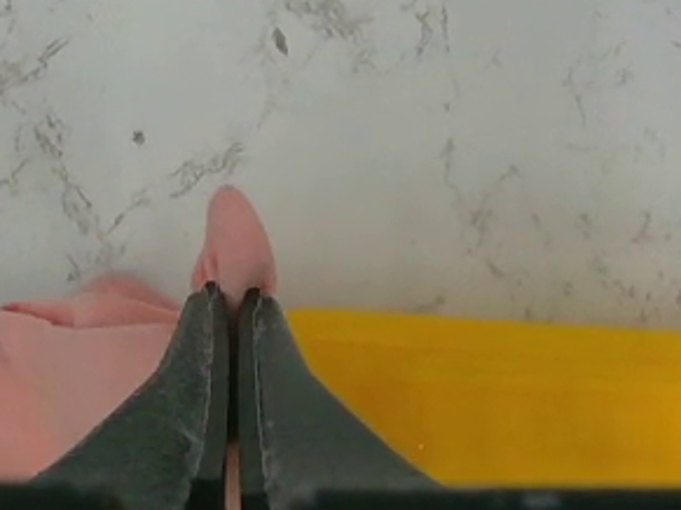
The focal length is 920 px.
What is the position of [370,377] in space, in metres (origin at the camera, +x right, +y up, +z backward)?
(0.012, -0.051, -0.390)

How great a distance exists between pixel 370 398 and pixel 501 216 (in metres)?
0.104

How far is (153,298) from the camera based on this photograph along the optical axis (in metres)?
0.376

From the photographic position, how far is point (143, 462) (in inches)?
3.26

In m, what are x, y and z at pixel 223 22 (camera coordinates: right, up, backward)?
(-0.054, 0.107, -0.412)

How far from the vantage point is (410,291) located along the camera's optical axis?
407mm

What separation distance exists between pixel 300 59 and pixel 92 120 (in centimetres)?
9.9

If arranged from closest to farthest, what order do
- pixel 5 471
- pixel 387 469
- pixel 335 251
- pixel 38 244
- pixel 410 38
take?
pixel 387 469
pixel 5 471
pixel 38 244
pixel 335 251
pixel 410 38

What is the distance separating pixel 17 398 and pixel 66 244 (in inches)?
2.79

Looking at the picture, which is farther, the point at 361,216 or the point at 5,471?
the point at 361,216

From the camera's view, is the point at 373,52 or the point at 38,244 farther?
the point at 373,52

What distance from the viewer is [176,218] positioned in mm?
390

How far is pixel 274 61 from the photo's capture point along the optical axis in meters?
0.414

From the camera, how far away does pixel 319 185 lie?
1.335 ft

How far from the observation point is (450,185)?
0.421m

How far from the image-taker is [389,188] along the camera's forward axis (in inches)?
16.30

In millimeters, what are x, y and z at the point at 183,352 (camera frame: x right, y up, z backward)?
(-20, -12, -117)

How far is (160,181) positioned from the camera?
0.391 meters

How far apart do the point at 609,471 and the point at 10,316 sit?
25.7cm

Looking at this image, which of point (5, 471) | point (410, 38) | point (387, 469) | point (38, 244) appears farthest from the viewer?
point (410, 38)

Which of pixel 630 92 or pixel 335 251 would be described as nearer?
pixel 335 251

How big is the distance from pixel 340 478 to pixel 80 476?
2.2 cm

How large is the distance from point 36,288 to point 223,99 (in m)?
0.117
